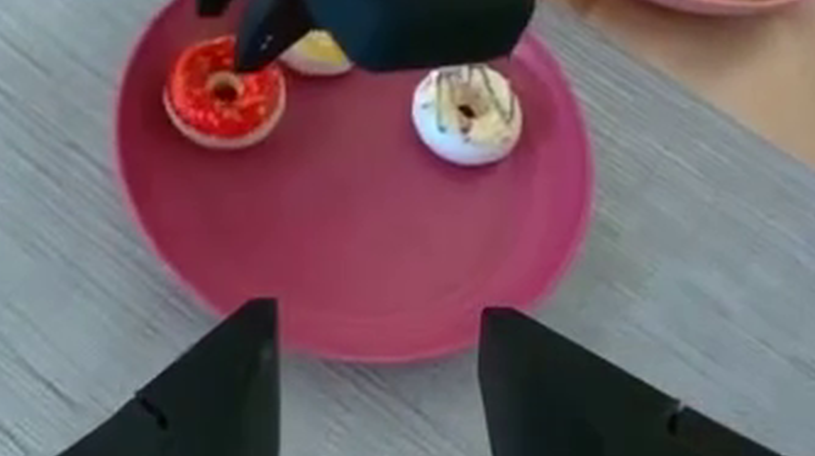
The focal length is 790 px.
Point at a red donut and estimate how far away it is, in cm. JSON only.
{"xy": [223, 103], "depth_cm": 33.2}
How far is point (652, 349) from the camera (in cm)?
33.3
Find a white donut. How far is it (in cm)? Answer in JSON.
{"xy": [467, 115], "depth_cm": 36.2}
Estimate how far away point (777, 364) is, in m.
0.34
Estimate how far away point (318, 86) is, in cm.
36.0
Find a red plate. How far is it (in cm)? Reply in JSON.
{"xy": [330, 220], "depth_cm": 33.4}
